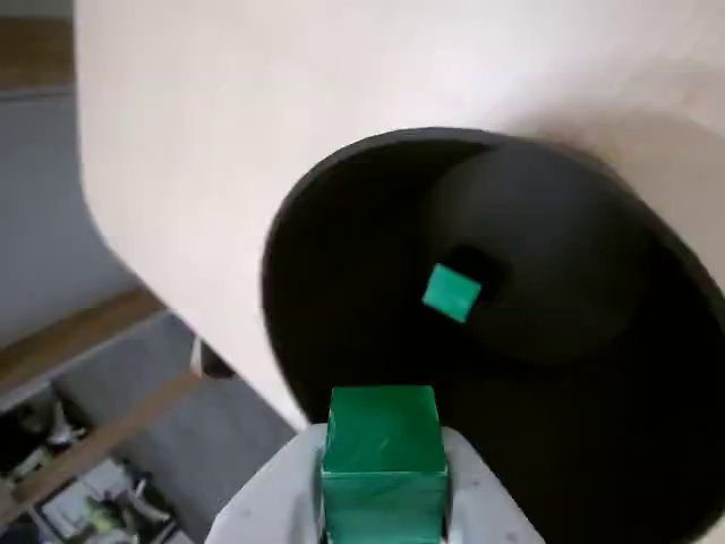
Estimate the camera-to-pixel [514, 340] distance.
186 mm
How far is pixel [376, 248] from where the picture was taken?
180 mm
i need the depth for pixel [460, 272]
188 mm
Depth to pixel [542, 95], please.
143 mm
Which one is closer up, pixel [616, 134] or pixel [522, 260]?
pixel [616, 134]
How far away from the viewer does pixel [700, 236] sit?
131 mm
